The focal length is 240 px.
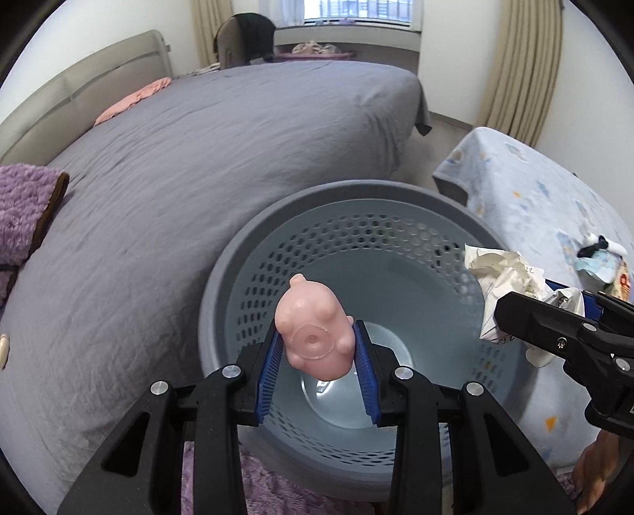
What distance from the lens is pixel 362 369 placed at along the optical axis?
0.089 meters

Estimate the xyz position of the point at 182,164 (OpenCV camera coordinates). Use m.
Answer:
(-0.175, -0.131, 0.261)

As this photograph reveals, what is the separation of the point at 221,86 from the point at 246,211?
0.752 meters

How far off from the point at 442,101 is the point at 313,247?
1.992m

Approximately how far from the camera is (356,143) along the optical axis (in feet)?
1.231

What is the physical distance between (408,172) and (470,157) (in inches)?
25.97

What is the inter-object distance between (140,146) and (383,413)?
540mm

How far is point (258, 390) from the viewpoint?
0.237 feet

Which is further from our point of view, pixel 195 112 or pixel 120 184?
pixel 195 112

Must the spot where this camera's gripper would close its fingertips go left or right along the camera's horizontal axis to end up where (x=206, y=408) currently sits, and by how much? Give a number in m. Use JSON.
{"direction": "left", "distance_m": 0.032}

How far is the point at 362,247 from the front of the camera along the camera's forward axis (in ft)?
0.949

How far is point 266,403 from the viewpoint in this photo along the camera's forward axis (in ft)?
0.243

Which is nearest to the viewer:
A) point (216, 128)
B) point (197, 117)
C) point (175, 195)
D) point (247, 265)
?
point (247, 265)

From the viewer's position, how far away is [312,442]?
0.493 ft

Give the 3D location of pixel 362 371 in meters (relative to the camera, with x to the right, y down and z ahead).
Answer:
(0.018, 0.042, 0.088)

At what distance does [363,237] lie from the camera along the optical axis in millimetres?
279

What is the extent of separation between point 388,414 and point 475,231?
20.2 centimetres

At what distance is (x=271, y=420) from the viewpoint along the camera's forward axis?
0.141 metres

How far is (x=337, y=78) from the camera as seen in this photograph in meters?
0.546

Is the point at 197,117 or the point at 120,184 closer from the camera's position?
the point at 120,184

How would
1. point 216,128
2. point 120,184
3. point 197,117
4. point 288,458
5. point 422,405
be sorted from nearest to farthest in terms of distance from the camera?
1. point 422,405
2. point 288,458
3. point 120,184
4. point 216,128
5. point 197,117

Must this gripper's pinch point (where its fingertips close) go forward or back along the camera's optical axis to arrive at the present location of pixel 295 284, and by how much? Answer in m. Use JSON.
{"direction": "back", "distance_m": 0.019}

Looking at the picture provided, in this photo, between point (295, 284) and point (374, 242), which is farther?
point (374, 242)

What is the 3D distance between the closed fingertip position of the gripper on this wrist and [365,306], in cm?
24.8

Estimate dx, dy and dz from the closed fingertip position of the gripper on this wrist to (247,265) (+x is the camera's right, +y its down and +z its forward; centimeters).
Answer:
(-5.9, -3.5, 7.1)

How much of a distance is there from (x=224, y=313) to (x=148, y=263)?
0.288ft

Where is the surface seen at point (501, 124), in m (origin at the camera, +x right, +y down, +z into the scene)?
(1.371, -1.052, 1.184)
